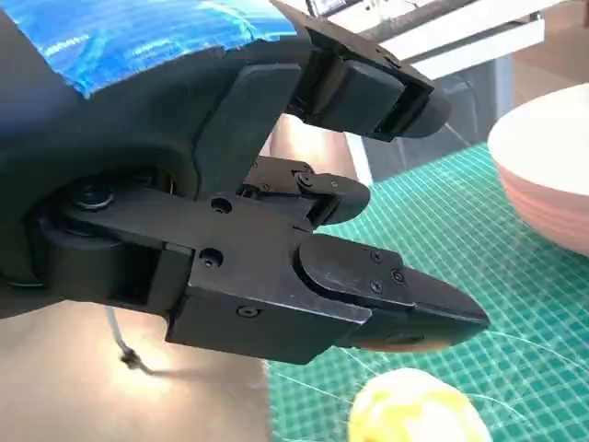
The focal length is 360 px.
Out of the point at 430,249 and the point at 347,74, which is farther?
the point at 430,249

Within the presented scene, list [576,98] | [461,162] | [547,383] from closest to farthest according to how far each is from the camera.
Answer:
[547,383] → [576,98] → [461,162]

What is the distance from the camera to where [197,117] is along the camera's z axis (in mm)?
64

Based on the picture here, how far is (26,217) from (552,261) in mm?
355

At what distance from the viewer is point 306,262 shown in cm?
7.2

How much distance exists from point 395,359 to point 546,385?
0.095 meters

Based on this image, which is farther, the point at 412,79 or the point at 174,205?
the point at 412,79

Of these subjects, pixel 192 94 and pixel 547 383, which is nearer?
pixel 192 94

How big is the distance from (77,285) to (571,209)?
261 mm

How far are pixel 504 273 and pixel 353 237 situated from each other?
15.8 cm

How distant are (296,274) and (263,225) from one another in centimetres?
1.3

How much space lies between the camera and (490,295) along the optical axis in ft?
0.959

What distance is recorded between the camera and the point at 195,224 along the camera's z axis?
0.067m

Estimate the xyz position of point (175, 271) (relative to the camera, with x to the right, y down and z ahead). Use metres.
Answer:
(-0.021, 0.009, 0.065)

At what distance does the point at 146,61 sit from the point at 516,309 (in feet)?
1.006

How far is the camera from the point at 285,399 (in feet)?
0.912

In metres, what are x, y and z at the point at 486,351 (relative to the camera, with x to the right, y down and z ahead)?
(0.138, 0.091, 0.256)

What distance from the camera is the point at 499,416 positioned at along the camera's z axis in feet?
0.720

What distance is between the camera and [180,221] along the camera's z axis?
66 millimetres

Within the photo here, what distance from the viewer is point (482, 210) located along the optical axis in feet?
1.236

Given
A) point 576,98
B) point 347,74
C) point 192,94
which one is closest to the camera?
point 192,94

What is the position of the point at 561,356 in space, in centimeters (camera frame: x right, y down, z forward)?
(17.8, 8.8, 23.6)

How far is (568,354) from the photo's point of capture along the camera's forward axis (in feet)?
0.774
